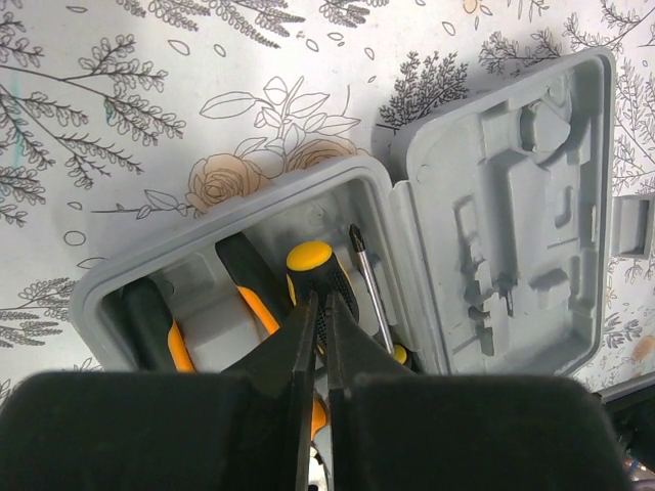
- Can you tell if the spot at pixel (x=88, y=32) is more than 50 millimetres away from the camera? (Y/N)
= Y
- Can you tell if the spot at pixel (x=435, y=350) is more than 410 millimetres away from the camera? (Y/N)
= N
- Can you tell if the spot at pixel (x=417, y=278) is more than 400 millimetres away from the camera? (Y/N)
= N
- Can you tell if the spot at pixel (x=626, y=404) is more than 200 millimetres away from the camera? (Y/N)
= Y
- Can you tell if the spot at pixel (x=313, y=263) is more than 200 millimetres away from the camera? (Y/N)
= N
